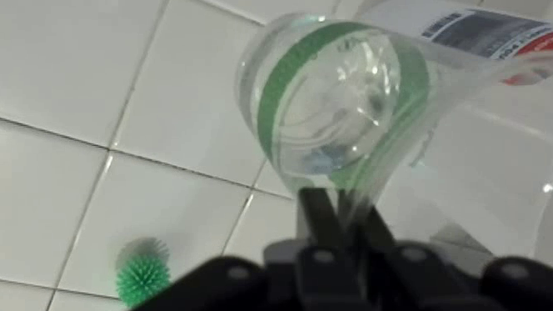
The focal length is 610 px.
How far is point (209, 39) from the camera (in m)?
0.394
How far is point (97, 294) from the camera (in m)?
0.445
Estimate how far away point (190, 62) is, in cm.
39.6
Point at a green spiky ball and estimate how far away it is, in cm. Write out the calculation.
Position in the image: (142, 278)
Endpoints: (117, 291), (164, 263)
Size in pixels = √((164 − 117)² + (291 − 263)²) = 55 px
Actual size ≈ 3.8 cm
Depth = focal length × actual size / size in pixels = 610 × 3.8 / 55 = 42.1 cm
